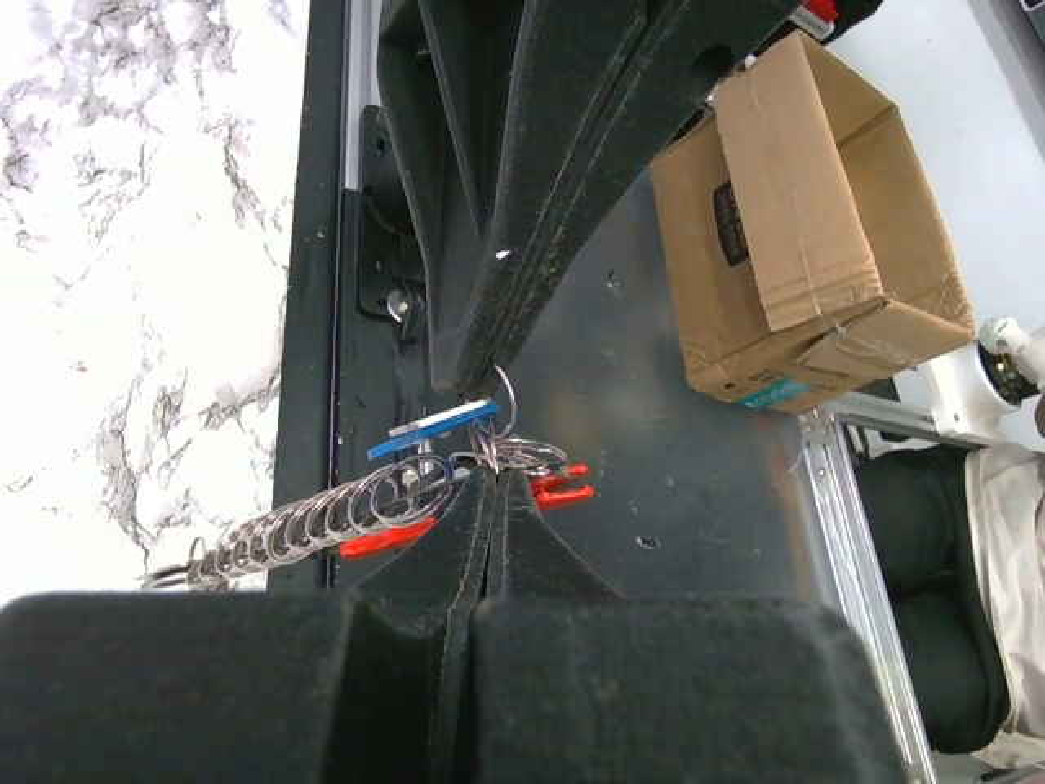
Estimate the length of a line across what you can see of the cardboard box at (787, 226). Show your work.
Real span ≈ 27.1 cm
Edge pixels: (669, 274), (921, 173)
Span in pixels = √((921 − 669)² + (274 − 173)²) = 271 px
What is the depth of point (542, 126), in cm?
10.5
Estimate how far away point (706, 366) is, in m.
0.589
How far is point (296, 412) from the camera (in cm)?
41.5
